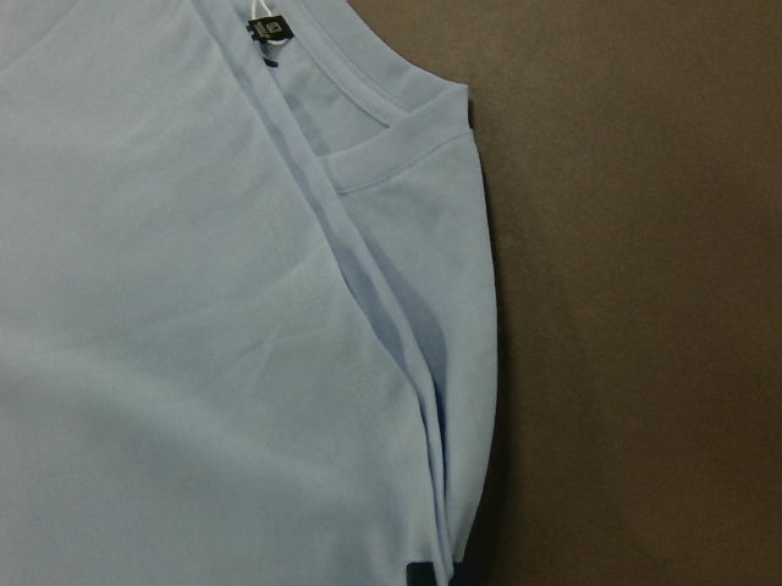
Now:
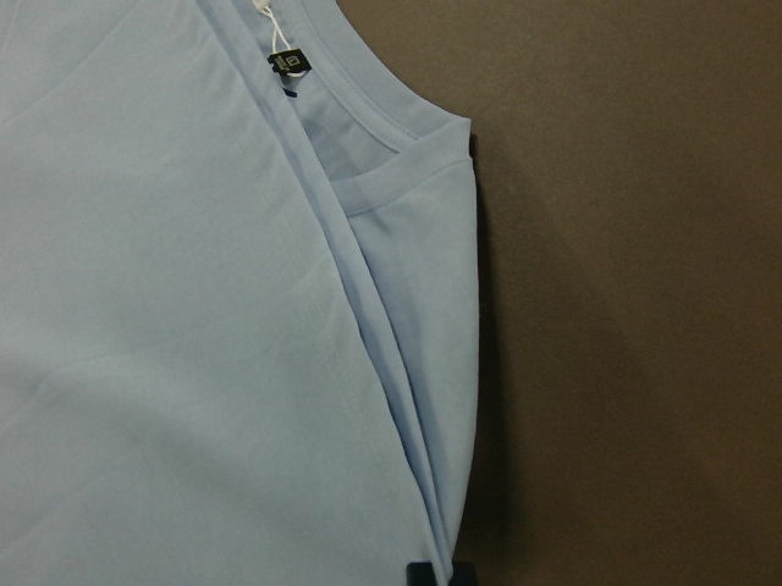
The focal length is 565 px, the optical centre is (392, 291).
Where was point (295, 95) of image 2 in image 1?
[275, 65]
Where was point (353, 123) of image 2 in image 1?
[339, 95]
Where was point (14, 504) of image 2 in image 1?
out of view
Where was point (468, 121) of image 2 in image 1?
[465, 88]
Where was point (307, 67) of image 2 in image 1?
[289, 35]
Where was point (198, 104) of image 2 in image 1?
[170, 75]
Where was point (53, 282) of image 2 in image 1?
[12, 269]
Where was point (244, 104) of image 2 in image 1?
[221, 74]
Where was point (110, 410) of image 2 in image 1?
[76, 407]
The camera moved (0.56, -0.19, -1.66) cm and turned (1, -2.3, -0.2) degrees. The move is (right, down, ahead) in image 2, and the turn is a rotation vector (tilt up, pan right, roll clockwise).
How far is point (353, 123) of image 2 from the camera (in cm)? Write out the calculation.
In image 1: (339, 95)
Lens distortion: small
Without the rotation = (339, 95) rotated by (-1, 2.3, 0.2) degrees = (363, 106)
Parallax in y = 106 − 123 = -17 px
Pixels from centre = 106 − 291 = -185 px
Depth = (focal length × move down − pixels from centre × move ahead) / parallax = (565 × (-0.19) − (-185) × (-1.66)) / (-17) = (-107.35 − 307.1) / (-17) = -414.45 / (-17) = 24.4 cm
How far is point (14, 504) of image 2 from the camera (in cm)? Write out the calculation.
In image 1: out of view, so can't triangulate
Estimated depth ≈ 27.3 cm
